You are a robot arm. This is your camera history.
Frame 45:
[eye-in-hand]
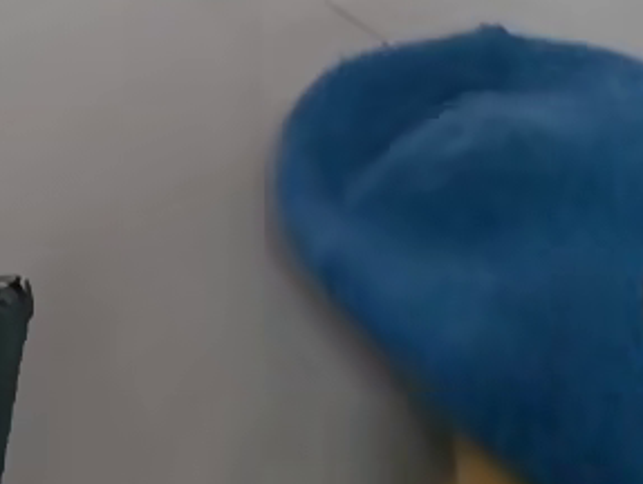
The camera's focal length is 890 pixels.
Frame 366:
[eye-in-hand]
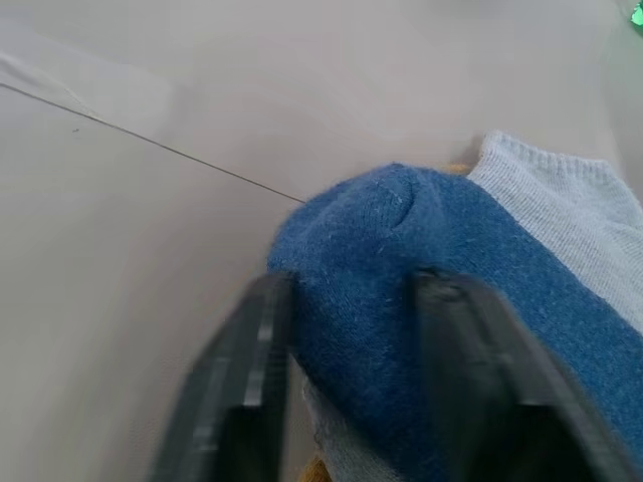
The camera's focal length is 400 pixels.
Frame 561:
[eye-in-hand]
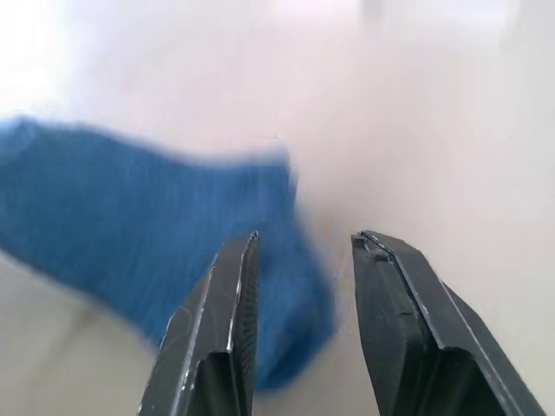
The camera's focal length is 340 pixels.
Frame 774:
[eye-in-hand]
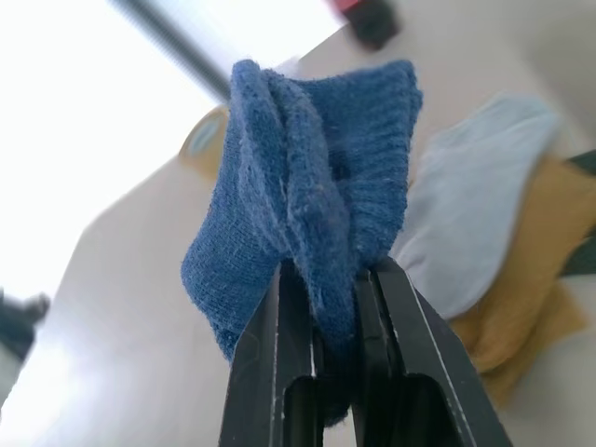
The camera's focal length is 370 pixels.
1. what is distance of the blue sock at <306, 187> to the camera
6.7 centimetres.
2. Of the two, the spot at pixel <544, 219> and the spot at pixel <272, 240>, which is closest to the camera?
The spot at pixel <272, 240>.
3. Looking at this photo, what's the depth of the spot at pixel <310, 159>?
7.3 centimetres.
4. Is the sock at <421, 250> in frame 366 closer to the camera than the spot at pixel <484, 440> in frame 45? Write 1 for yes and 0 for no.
1
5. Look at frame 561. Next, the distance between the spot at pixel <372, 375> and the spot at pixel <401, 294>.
2.3 centimetres.
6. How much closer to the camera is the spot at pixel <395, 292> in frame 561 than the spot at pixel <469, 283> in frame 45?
7.6 centimetres.
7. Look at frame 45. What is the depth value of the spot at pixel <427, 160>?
15.6 centimetres.
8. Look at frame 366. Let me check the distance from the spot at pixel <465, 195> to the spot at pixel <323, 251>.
5.4 centimetres.
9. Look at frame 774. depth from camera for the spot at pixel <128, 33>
72.4 centimetres.
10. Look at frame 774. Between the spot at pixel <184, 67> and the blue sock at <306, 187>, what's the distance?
79.0 centimetres.
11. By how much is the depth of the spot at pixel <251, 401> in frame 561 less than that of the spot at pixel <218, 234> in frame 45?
9.9 centimetres.
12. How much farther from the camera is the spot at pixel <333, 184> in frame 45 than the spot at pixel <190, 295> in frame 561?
8.7 centimetres.
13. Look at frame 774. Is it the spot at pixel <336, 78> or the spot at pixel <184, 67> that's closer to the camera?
The spot at pixel <336, 78>.
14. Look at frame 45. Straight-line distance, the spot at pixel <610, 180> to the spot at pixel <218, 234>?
7.2 centimetres.
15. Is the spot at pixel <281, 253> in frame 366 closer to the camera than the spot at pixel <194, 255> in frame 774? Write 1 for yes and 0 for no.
1
